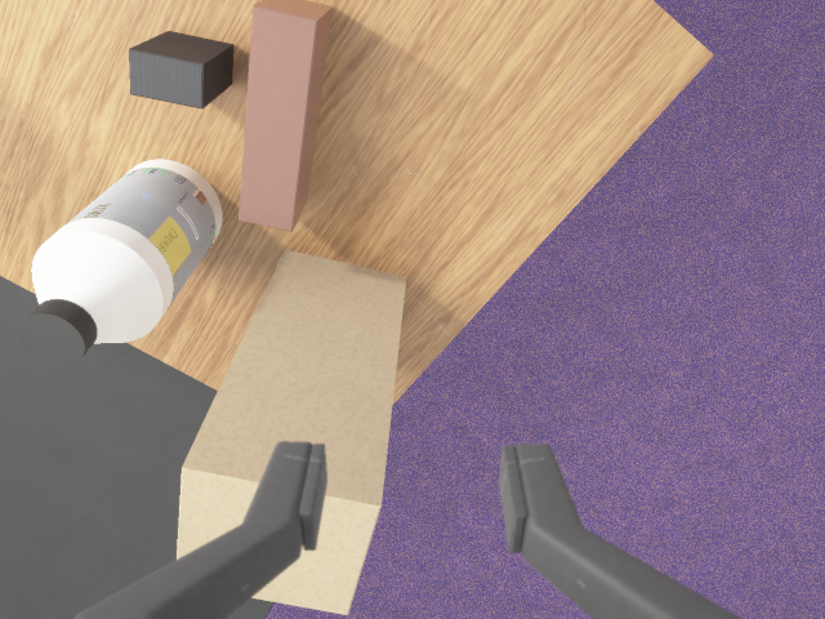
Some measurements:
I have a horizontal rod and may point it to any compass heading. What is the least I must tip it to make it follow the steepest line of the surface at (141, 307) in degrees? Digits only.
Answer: 55
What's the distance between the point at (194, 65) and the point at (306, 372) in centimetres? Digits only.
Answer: 16.6
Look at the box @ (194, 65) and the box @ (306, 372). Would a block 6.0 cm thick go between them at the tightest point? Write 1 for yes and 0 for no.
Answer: 1
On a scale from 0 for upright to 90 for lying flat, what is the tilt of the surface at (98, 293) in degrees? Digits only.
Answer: 35
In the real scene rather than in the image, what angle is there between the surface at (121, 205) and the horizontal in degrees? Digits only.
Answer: 90
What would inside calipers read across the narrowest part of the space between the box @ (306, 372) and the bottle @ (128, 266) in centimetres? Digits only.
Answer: 4.4
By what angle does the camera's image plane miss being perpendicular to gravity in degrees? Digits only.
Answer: 32
